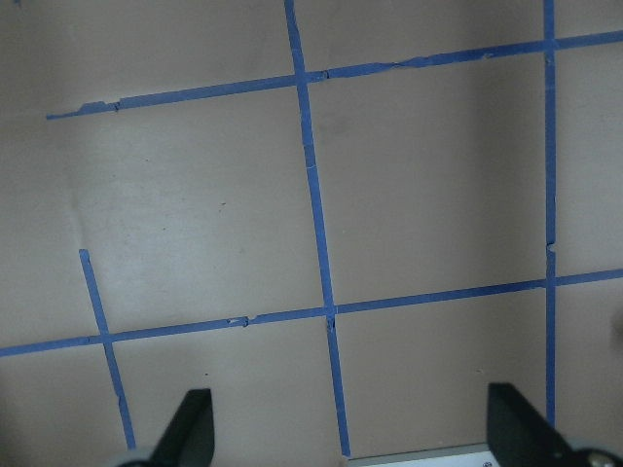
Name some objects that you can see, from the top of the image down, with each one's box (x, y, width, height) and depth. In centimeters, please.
1. white flat panel: [296, 0, 246, 70]; 42.3 cm
2. white flat panel: [311, 55, 234, 248]; 45.7 cm
3. white flat panel: [115, 318, 226, 149]; 51.1 cm
4. white flat panel: [0, 345, 127, 122]; 51.4 cm

